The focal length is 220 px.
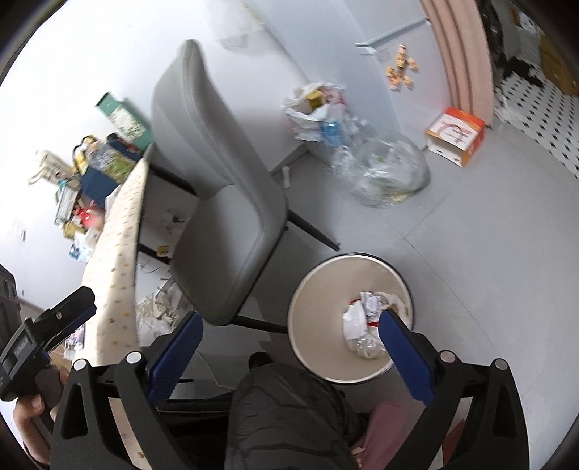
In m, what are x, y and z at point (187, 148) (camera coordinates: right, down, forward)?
(-0.334, -0.326, 0.624)

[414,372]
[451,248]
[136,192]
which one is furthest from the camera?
[451,248]

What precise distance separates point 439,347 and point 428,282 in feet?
0.757

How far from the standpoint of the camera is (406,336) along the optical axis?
0.080 m

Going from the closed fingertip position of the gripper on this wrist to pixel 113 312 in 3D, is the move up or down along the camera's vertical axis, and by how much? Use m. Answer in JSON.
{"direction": "down", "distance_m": 0.048}

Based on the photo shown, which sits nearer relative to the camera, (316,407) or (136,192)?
(316,407)

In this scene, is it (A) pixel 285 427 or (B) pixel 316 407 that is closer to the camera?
(A) pixel 285 427

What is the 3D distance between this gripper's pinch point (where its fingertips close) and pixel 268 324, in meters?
0.637

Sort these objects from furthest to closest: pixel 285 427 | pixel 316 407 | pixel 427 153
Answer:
pixel 427 153 → pixel 316 407 → pixel 285 427

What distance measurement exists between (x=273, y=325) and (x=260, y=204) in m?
0.439

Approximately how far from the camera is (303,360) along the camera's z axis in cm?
37.6

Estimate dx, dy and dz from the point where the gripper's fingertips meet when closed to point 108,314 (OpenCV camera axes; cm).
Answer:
(-23.7, 5.0, 7.9)

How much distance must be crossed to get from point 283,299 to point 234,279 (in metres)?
0.458

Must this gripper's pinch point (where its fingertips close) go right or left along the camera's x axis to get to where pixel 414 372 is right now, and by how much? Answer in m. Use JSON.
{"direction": "right", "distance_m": 0.048}

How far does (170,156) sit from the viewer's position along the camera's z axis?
65.4cm

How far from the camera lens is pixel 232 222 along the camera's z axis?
0.623m

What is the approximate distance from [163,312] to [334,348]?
51.30 inches

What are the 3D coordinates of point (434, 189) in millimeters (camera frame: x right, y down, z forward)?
(589, -236, 746)

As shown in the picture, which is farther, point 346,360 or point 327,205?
point 327,205

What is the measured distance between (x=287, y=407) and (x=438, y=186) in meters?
0.917

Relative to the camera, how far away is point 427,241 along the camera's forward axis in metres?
0.700

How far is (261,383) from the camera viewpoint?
0.957ft

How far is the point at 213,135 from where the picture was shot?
1.164ft

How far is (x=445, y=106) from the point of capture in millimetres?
689

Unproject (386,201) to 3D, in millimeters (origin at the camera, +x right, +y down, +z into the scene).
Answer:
(391, -188, 826)

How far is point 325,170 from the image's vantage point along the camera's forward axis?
43.86 inches

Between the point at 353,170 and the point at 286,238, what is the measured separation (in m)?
0.464
